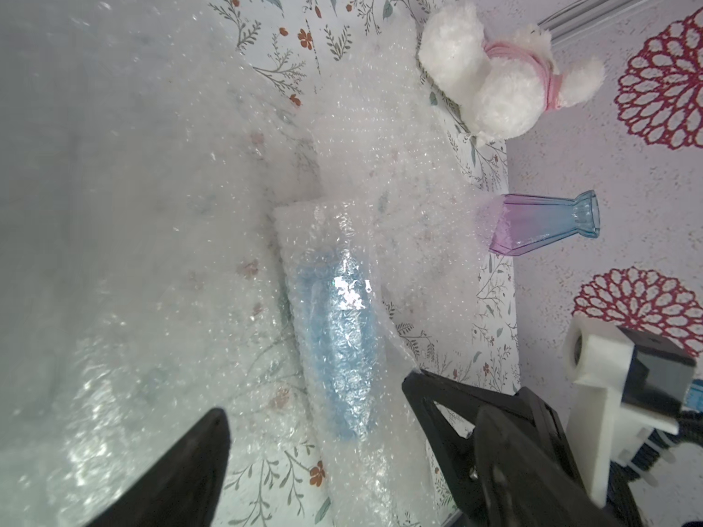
Q: The blue vase right of the gripper?
A: yes
Q: Estimate the distance from the camera to the bubble wrap at (358,362).
A: 0.219 m
Q: Is the bubble wrap at (358,362) within 0.03 m of the gripper's line of approach?
A: no
Q: Advance the TCP 0.23 m along its approach direction: would it remain short of the blue vase?
A: yes
